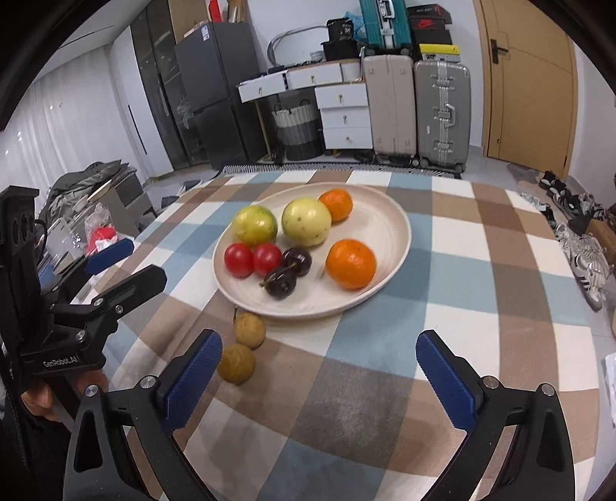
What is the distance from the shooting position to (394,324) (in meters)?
0.19

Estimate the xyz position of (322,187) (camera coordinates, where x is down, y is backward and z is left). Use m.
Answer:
(-0.116, -0.334, -0.006)

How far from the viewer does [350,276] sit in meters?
0.20

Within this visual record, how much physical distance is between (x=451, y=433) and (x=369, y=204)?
27.1cm

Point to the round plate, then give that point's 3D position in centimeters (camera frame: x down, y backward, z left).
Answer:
(389, 235), at (-3.5, -26.0, -8.0)

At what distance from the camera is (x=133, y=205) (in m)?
1.45

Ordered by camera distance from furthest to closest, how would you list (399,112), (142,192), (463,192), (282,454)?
1. (142,192)
2. (399,112)
3. (463,192)
4. (282,454)

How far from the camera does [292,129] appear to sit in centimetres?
178.6

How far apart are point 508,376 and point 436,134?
1752mm

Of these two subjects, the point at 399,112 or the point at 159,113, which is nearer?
the point at 399,112

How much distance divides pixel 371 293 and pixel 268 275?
96 mm

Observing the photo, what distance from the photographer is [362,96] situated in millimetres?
1398

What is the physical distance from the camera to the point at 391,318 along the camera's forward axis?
0.640 ft

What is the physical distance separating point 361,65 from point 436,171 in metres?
1.00

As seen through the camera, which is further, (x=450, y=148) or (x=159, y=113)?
(x=159, y=113)

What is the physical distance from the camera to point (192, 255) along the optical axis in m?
0.32

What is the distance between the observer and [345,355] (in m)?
0.18

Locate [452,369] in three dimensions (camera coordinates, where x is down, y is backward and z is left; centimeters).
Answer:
(3.8, -7.2, -5.0)
